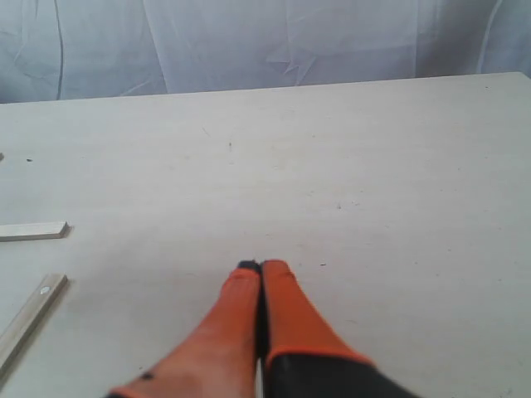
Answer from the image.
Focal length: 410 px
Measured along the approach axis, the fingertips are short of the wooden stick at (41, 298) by 18.9 cm.
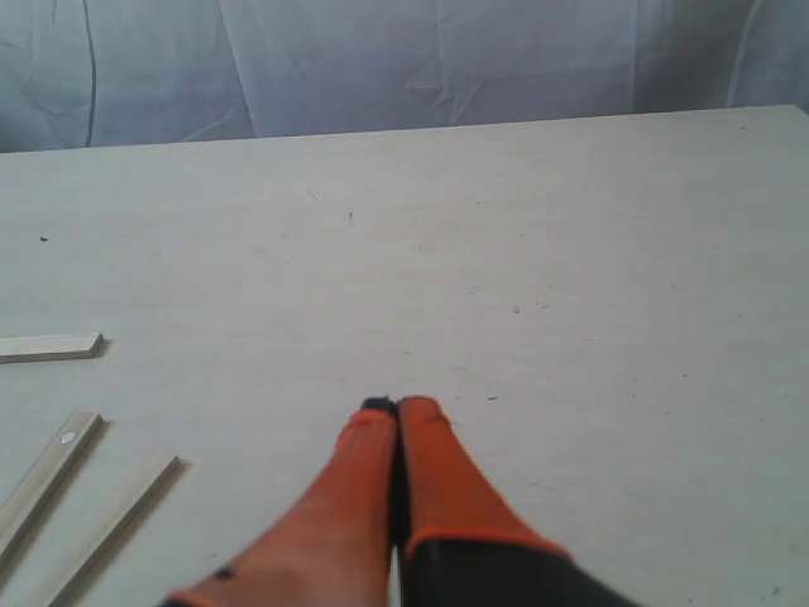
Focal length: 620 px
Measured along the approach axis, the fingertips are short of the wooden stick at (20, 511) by 15.6 cm.
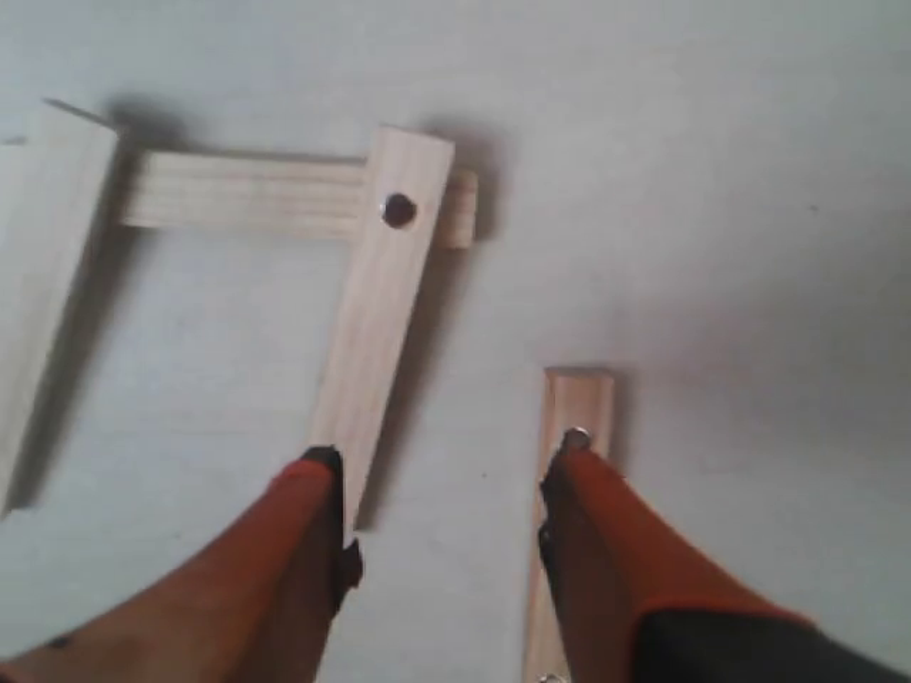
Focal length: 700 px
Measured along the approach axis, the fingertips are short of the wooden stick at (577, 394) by 5.3 cm.
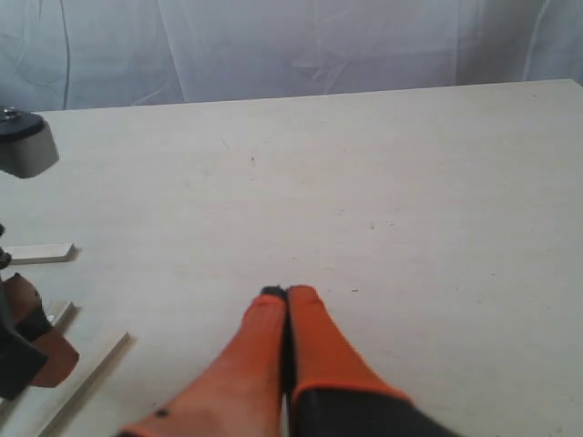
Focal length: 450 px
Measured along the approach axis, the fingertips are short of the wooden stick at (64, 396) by 13.4 cm.
